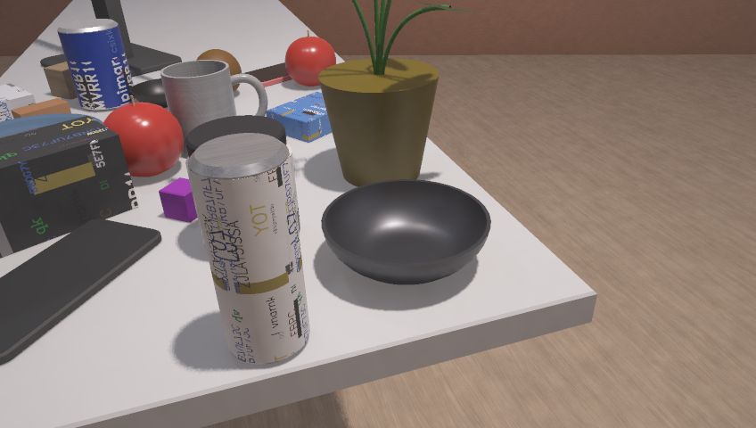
Question: The point at (x=638, y=154) — depth? A rough figure will do. Tell me briefly.
Answer: It's 226 centimeters away.

Question: How much distance separates the camera from the point at (x=249, y=323)? A rough figure will do. Tell me briefly.
Answer: 32 centimeters from the camera.

Question: 24 centimeters: is the point at (x=38, y=234) farther than that from the camera?
Answer: Yep.

